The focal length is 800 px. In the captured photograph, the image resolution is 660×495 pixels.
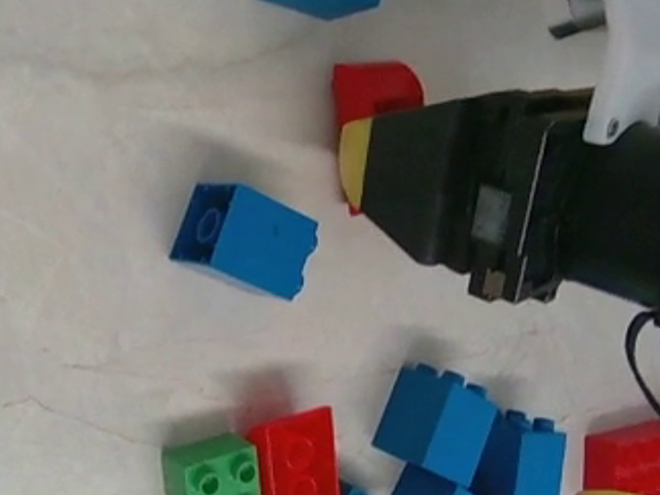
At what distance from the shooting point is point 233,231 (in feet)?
0.920

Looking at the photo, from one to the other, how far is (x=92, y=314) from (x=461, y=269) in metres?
0.132

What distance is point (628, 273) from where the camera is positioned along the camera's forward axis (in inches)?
10.22

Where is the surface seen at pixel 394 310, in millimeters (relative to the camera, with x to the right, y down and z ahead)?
(28, 28, 371)

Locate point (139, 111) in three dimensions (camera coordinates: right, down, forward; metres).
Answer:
(-0.070, -0.050, 0.288)

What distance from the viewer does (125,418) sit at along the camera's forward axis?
292 millimetres

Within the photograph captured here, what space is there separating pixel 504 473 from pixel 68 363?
21.2 centimetres

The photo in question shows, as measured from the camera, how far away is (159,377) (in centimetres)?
30.0

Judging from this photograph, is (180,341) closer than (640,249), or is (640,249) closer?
(640,249)

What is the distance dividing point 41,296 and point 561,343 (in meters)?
0.283

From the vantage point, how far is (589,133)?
26.0cm

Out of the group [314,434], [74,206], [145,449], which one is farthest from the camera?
[314,434]

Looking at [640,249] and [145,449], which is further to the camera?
[145,449]

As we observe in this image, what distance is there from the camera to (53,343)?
10.75 inches

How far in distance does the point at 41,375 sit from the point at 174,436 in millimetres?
60

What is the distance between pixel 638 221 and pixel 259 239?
4.73 inches

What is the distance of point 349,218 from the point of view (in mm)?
352

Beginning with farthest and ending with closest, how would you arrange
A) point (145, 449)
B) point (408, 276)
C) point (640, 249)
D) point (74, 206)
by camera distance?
1. point (408, 276)
2. point (145, 449)
3. point (74, 206)
4. point (640, 249)

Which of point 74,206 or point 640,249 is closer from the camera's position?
point 640,249

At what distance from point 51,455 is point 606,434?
0.311m

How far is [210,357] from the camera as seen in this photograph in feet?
1.027

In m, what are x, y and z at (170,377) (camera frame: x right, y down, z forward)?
(-0.061, 0.050, 0.303)

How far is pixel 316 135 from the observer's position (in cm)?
33.9
